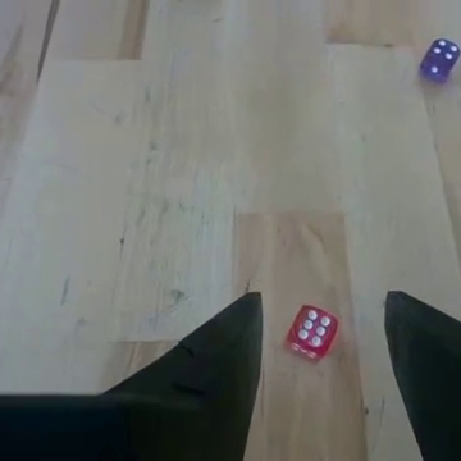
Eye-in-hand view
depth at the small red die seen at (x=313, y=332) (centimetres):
13
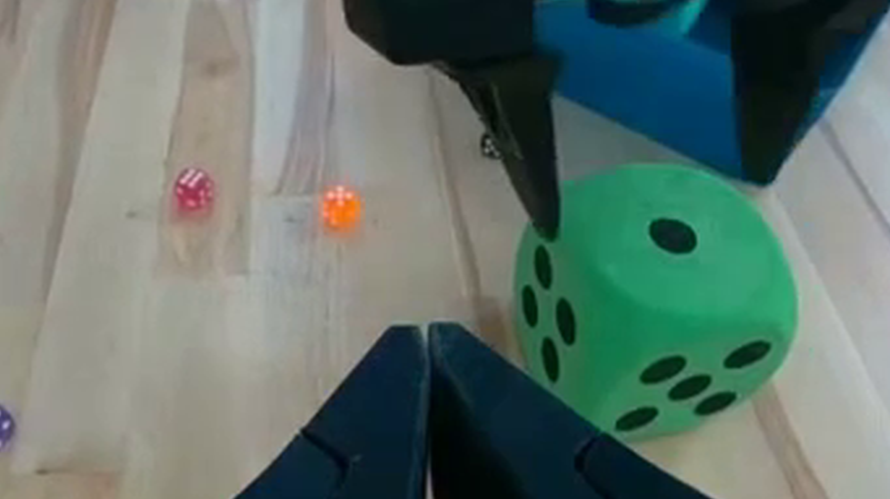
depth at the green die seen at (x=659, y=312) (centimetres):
28
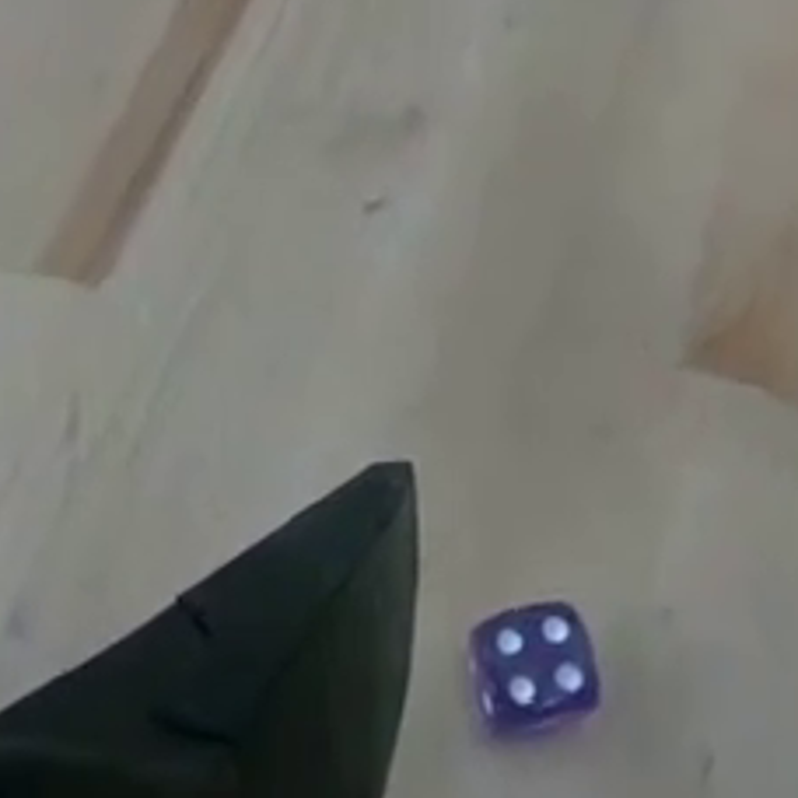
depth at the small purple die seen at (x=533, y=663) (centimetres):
14
